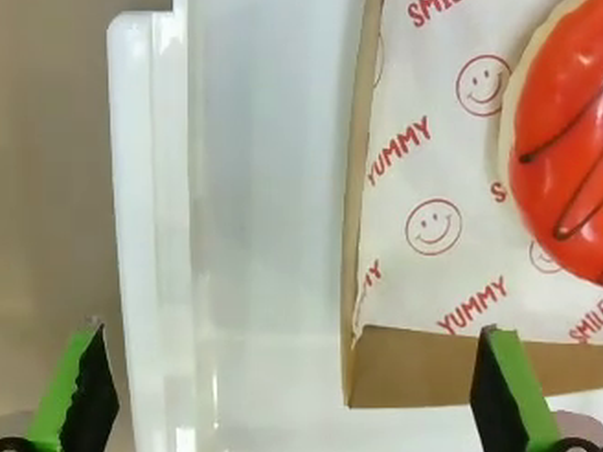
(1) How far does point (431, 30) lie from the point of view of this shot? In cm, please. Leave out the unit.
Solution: 17.4
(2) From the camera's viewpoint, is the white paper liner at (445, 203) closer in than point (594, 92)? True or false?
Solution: False.
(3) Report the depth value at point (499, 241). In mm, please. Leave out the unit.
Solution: 203
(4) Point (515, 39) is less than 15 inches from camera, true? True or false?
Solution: True.
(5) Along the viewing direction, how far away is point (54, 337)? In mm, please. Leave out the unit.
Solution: 208
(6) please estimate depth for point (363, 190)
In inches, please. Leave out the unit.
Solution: 7.0
